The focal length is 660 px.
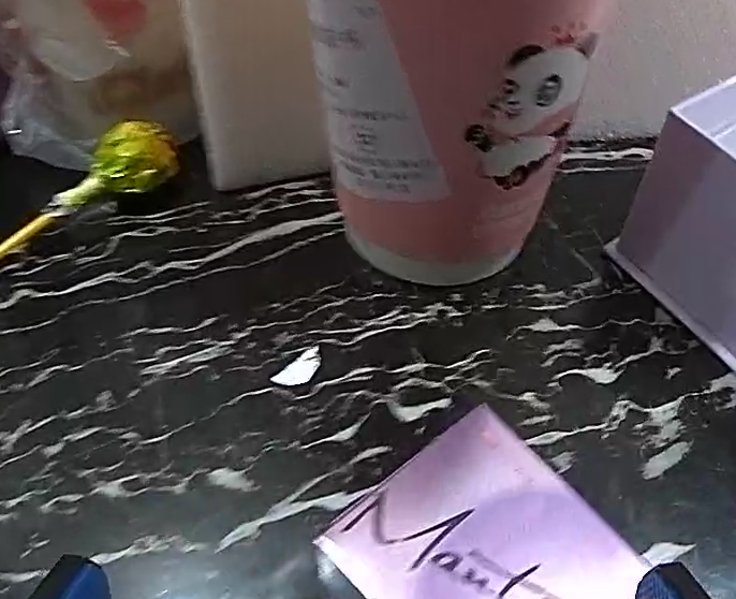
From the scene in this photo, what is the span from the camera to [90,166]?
0.215 meters

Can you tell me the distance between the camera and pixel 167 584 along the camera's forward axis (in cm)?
13.8

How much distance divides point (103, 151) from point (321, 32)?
0.101 m

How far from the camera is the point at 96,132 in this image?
0.703 feet

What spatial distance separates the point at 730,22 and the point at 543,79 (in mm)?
149

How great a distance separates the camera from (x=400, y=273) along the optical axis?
7.67 inches

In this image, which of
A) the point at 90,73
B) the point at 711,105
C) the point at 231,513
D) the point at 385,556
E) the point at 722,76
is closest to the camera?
the point at 385,556

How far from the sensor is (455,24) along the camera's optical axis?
0.122 m

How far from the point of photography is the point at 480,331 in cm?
18.6

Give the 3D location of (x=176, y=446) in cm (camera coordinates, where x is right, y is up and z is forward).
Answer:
(-5.0, -3.7, 16.2)

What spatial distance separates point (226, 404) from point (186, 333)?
2.8 cm

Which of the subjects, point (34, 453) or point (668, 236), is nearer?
point (34, 453)

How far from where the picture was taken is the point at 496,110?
13.9cm

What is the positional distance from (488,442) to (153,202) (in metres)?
0.143

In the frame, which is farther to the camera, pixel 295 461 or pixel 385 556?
pixel 295 461

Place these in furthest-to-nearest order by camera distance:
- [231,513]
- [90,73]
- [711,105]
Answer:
[90,73] > [711,105] > [231,513]

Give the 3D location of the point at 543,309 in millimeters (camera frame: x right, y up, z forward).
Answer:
(52, -2, 191)

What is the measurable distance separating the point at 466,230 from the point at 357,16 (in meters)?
0.067

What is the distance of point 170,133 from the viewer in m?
0.226

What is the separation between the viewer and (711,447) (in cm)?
16.2

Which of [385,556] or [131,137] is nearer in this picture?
[385,556]

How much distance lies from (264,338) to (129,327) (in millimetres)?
41

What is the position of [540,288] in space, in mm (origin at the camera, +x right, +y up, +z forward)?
(52, 4, 197)
